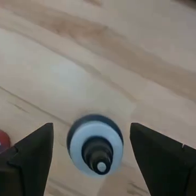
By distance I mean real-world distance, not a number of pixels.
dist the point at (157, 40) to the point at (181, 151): 5.8 inches.
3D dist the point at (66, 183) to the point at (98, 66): 5.0 inches.
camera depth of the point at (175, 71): 7.6 inches.
